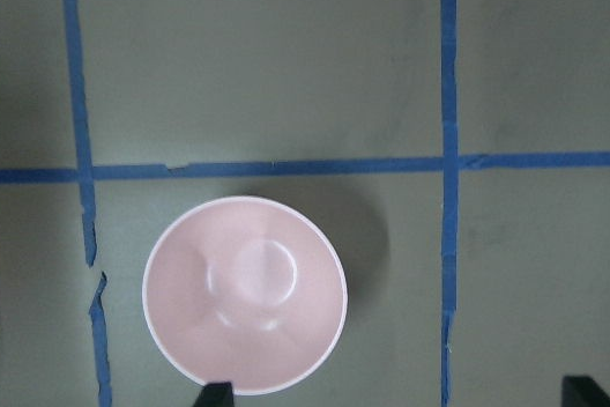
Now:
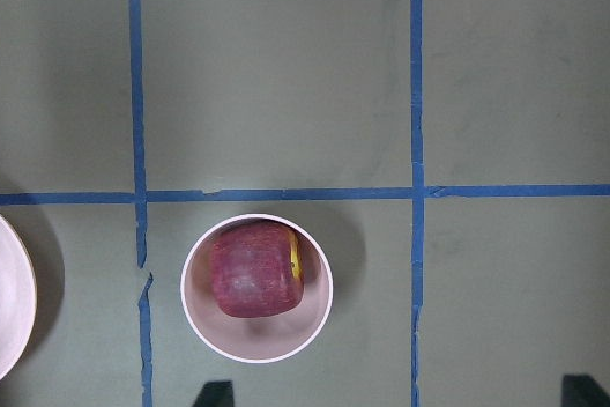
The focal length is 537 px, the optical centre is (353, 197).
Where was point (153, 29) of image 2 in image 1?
out of view
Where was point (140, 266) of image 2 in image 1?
[89, 264]
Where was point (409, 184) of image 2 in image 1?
[439, 152]
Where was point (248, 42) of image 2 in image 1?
out of view
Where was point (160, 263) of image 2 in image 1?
[114, 259]
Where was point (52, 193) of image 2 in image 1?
out of view
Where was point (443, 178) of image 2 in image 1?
[483, 144]
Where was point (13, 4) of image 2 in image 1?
out of view
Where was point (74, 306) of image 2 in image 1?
[8, 316]
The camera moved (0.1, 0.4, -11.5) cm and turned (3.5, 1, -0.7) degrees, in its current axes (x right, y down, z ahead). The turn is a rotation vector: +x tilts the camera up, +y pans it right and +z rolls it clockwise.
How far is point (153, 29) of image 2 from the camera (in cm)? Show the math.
Match in image 1: out of view, so can't triangulate
Depth ≈ 45.8 cm
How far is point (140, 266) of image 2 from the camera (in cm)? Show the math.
Match in image 1: (89, 264)
Lens distortion: small
With the camera's turn undone = (89, 264) rotated by (-3.5, -1, 0.7) degrees = (74, 295)
Disparity in x = 74 - 140 = -66 px
Pixels from centre = 74 - 353 = -279 px
Depth = (focal length × move right - pixels from centre × move ahead) / disparity = (537 × 0.1 - (-279) × (-11.5)) / (-66) = (53.7 - 3208.5) / (-66) = -3154.8 / (-66) = 47.8 cm
